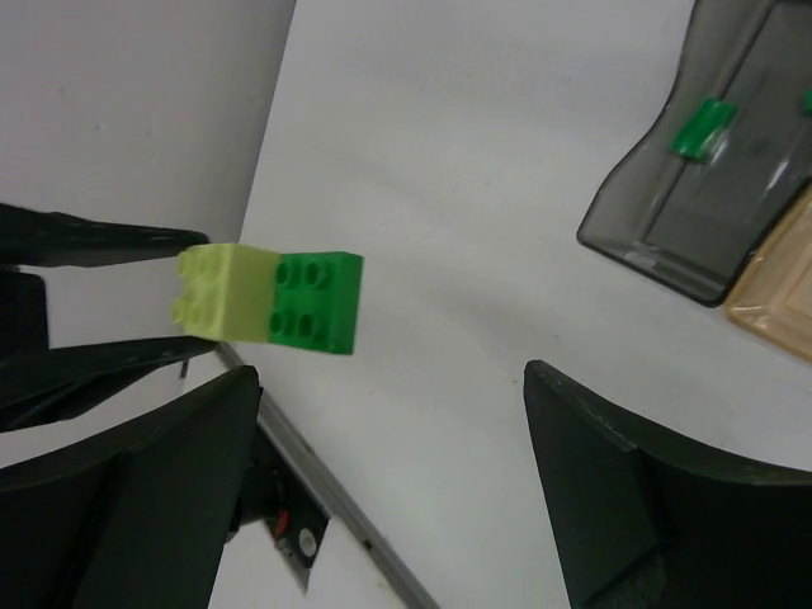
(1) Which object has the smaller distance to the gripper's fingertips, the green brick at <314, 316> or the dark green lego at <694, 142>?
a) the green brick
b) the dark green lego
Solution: a) the green brick
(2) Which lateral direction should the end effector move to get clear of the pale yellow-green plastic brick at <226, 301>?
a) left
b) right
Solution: b) right
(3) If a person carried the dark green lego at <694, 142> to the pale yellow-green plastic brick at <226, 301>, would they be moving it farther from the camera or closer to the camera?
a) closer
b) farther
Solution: a) closer
